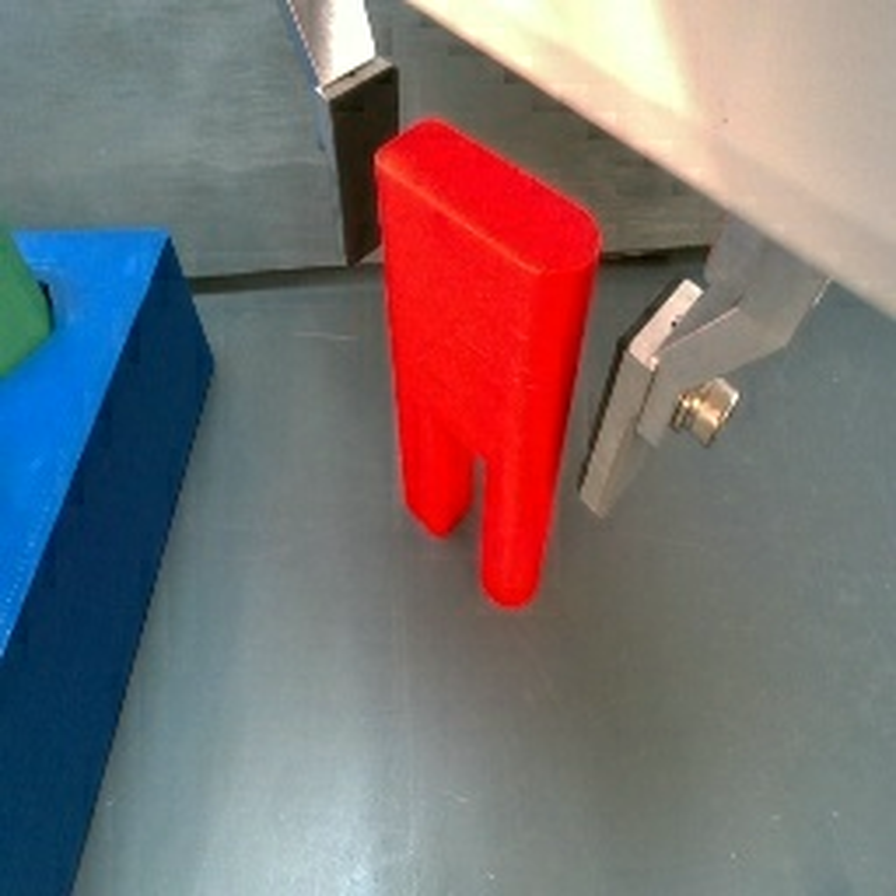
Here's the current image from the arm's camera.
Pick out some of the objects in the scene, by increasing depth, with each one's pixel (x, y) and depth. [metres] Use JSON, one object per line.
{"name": "red plastic block", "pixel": [488, 267], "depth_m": 0.108}
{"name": "blue box", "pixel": [99, 421], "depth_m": 0.157}

